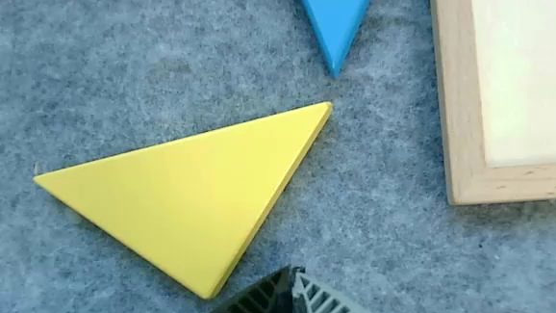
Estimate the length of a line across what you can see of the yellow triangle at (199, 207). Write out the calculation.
Physical size ≈ 4.4 cm
Endpoints: (182, 139), (220, 288)
Size in pixels = sqrt((220 - 182)^2 + (288 - 139)^2) = 154 px
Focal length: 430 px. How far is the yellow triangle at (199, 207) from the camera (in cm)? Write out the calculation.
Distance = focal length * physical size / size in pixels = 430 * 4.4 / 154 = 12.3 cm
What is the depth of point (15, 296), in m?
0.137
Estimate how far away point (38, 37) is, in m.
0.142
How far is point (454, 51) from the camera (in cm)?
12.0
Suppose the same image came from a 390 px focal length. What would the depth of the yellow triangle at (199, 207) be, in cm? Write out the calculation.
Distance = focal length * physical size / size in pixels = 390 * 4.4 / 154 = 11.1 cm
